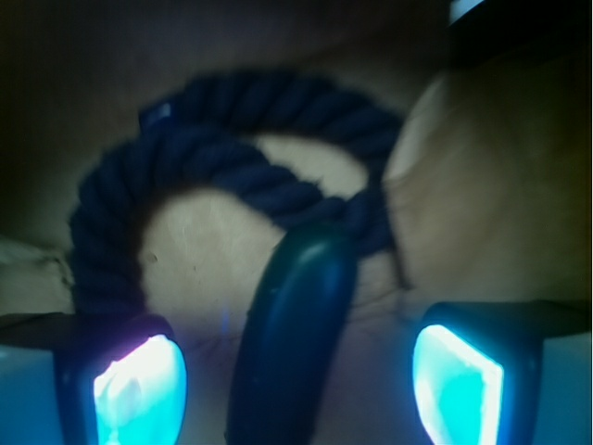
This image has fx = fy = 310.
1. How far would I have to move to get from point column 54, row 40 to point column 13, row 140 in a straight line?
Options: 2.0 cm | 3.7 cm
3.7 cm
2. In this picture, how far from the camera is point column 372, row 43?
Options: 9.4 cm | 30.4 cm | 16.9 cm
9.4 cm
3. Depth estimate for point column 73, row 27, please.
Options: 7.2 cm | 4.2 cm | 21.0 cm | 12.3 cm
7.2 cm
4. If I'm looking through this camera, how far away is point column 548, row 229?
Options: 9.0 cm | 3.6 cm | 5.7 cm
9.0 cm
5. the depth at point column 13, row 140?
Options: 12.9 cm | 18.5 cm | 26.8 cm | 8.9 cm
8.9 cm
